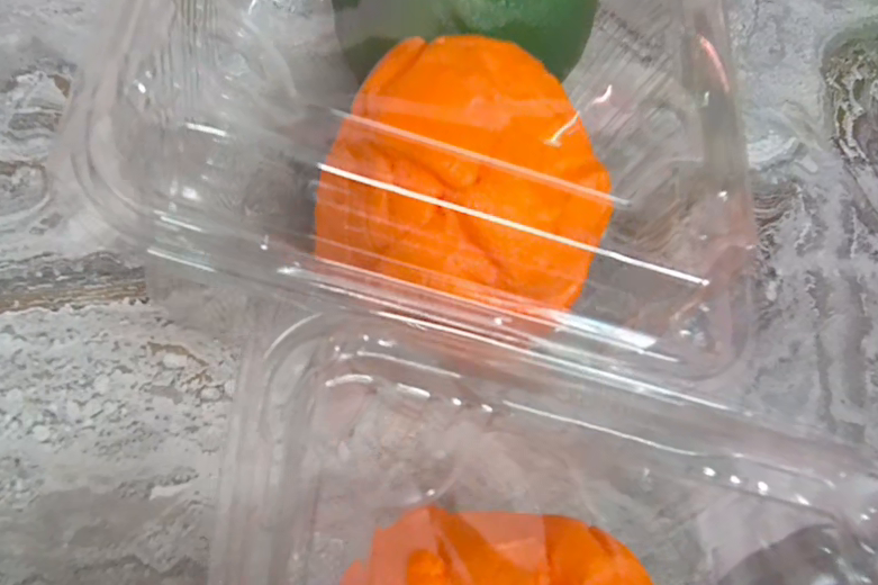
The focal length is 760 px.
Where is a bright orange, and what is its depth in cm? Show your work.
Position in the image: (463, 192)
Endpoints: (340, 129), (612, 205)
Apparent span = sqrt((612 - 340)^2 + (205 - 129)^2) = 282 px
True span: about 6.6 cm
Depth = focal length * true span / apparent span = 760 * 6.6 / 282 = 17.8 cm
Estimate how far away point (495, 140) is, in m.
0.17
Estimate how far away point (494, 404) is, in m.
0.20
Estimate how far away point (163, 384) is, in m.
0.17
